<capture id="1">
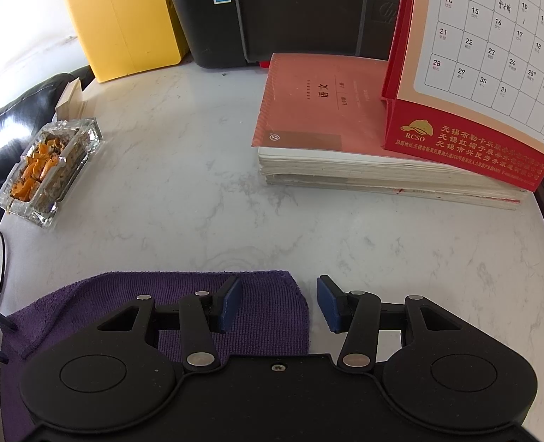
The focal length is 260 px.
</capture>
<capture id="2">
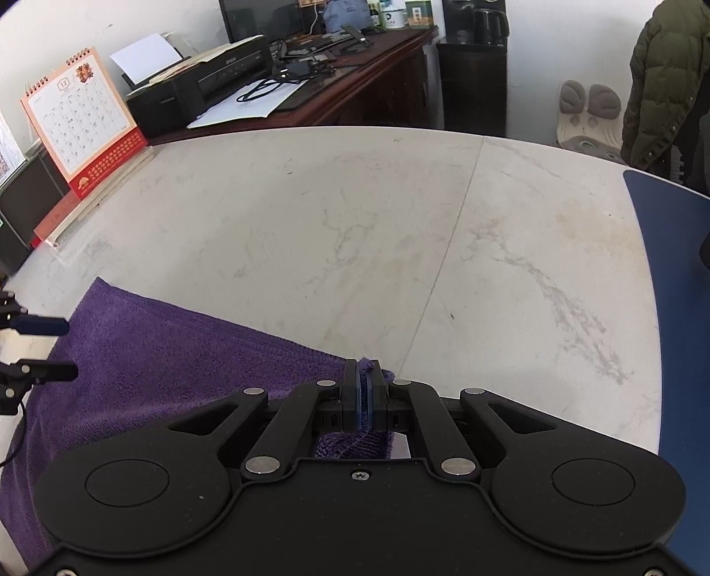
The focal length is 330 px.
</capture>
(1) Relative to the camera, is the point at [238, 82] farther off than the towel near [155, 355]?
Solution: Yes
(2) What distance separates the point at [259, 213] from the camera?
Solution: In this image, the depth of the point at [259, 213] is roughly 28.9 cm.
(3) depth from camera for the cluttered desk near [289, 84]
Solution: Looking through the camera, the cluttered desk near [289, 84] is about 64.3 cm away.
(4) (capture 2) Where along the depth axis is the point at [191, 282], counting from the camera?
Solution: The estimated depth of the point at [191, 282] from the camera is 24.8 cm.
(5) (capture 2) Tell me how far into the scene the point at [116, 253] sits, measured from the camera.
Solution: The point at [116, 253] is at a depth of 31.2 cm.
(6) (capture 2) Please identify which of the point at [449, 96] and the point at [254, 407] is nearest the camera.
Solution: Between the point at [254, 407] and the point at [449, 96], the nearer to the camera turns out to be the point at [254, 407].
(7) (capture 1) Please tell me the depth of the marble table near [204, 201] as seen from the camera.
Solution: The range from the camera to the marble table near [204, 201] is 20.6 cm.
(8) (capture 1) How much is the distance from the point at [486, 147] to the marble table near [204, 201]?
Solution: Going straight from the point at [486, 147] to the marble table near [204, 201] covers 22.7 cm.
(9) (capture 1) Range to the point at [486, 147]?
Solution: In camera coordinates, the point at [486, 147] has a depth of 14.6 cm.
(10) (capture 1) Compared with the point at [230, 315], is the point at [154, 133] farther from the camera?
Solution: Yes
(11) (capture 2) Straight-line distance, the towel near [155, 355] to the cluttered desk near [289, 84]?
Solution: From the towel near [155, 355] to the cluttered desk near [289, 84] it is 67.8 cm.
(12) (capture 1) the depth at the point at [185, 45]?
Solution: From the lens, the point at [185, 45] is about 33.1 cm away.
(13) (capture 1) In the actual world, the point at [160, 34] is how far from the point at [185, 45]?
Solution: Between the point at [160, 34] and the point at [185, 45], the distance is 5.0 cm.
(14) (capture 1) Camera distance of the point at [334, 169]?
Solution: Along the camera's viewing axis, the point at [334, 169] is 18.2 cm out.
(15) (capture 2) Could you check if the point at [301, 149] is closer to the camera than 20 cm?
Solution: No
